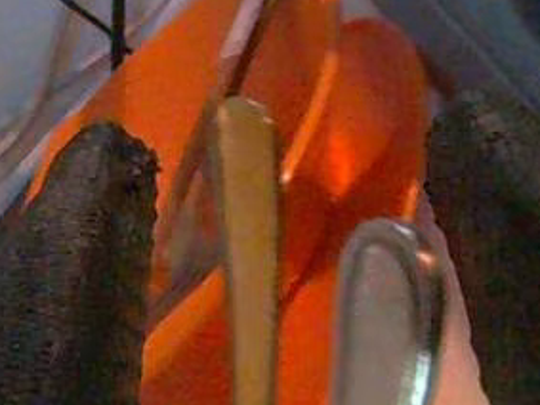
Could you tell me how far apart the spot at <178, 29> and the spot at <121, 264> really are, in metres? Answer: 0.28 m
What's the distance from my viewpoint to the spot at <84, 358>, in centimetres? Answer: 7 cm
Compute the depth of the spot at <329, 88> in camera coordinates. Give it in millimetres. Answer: 222 mm
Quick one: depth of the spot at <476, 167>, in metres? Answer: 0.09 m
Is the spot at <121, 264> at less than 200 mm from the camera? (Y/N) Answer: Y
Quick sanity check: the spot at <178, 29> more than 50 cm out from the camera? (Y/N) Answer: N
